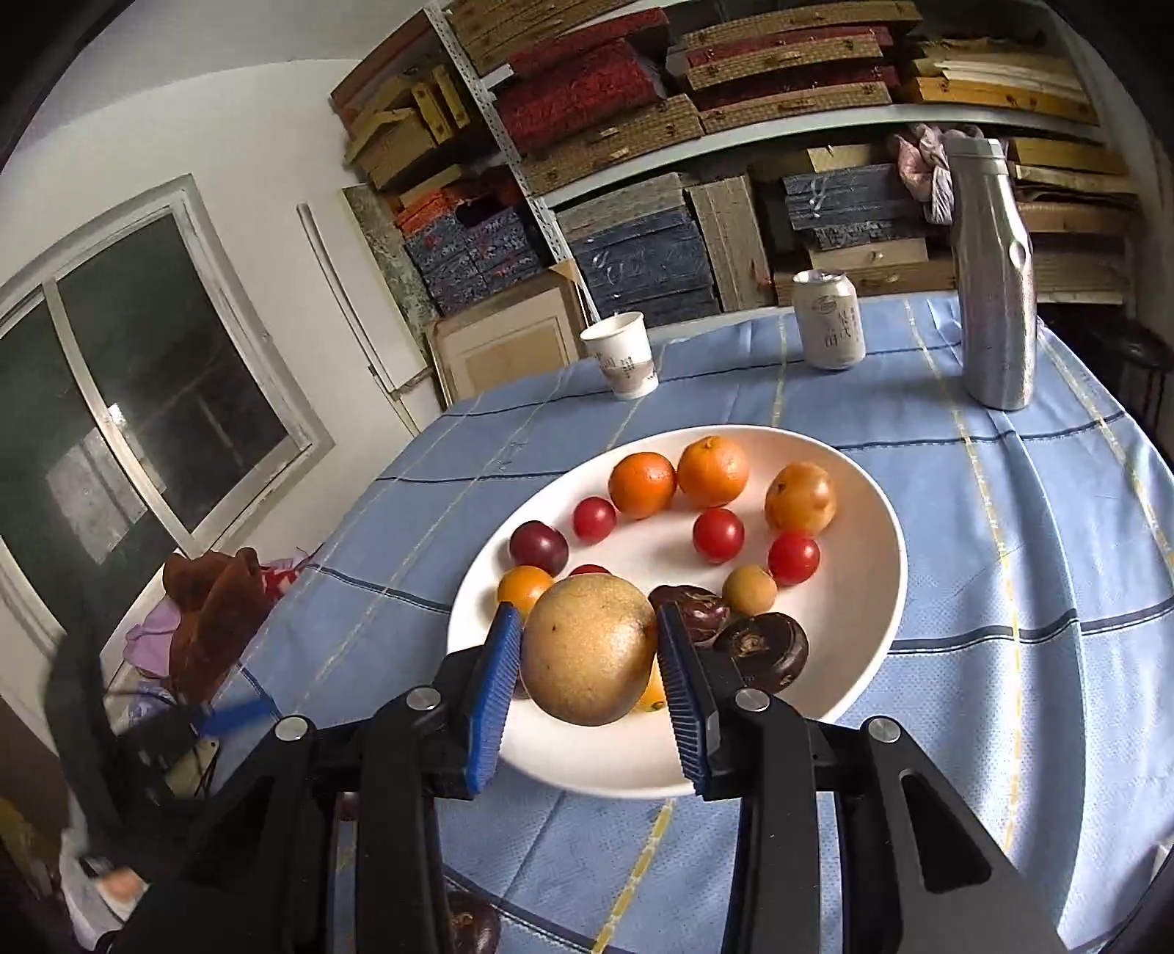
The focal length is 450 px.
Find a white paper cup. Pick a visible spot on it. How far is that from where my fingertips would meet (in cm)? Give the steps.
Where the fingertips would meet: at (593, 625), depth ≈ 12.9 cm
White paper cup: at (622, 354), depth ≈ 46.1 cm
Forward = object depth - fingertip depth = 46.1 - 12.9 = 33.2 cm
Right of the fingertips ≈ 3.3 cm
Down from the fingertips ≈ -19.0 cm
Distance = sqrt(forward^2 + right^2 + down^2) = sqrt(33.2^2 + 3.3^2 + (-19.0)^2) = 38.4 cm
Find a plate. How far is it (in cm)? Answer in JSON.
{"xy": [874, 514], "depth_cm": 20.1}
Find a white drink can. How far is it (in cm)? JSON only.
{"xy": [828, 318], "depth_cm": 34.2}
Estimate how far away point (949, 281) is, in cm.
80.6
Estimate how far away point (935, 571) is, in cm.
18.6
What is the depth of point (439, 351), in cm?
152.8
